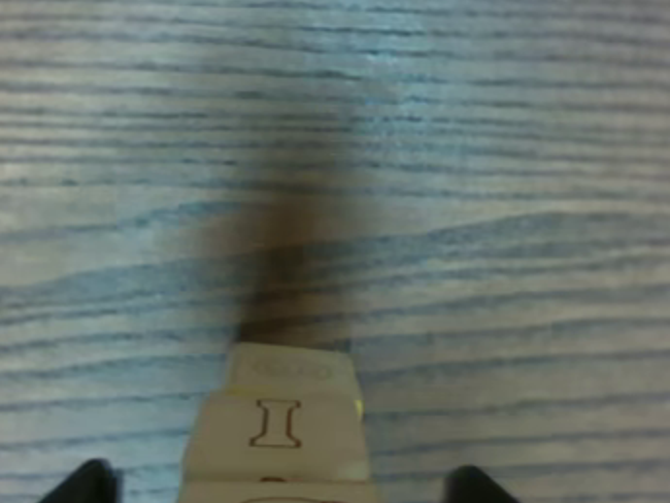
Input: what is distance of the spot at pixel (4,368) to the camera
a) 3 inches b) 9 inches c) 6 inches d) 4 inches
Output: c) 6 inches
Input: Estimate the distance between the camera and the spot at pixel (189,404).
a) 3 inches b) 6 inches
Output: b) 6 inches
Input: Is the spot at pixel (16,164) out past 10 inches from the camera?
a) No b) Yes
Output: a) No
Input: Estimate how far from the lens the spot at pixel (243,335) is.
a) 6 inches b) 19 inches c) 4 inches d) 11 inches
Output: a) 6 inches
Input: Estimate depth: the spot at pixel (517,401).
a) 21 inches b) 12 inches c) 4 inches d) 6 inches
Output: d) 6 inches
